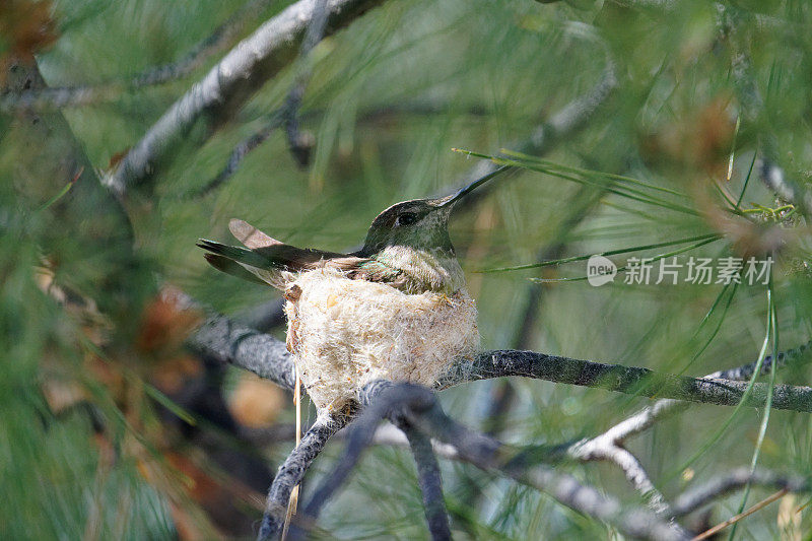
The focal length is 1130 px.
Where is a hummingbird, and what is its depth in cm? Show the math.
Location: (367, 298)
Endpoints: (206, 259), (474, 305)
Span in the image = √((474 - 206)² + (305 - 259)²) = 272 px
Real span ≈ 6.5 cm
Depth = focal length · real span / span in the image = 1130 · 6.5 / 272 = 27.0 cm
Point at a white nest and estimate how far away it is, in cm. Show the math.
Location: (373, 335)
Endpoints: (287, 335), (478, 333)
Span in the image = √((478 - 287)² + (335 - 333)²) = 191 px
Real span ≈ 4.4 cm
Depth = focal length · real span / span in the image = 1130 · 4.4 / 191 = 26.0 cm
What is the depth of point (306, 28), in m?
0.277
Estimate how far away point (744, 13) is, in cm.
20.3
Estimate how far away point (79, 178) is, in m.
0.282
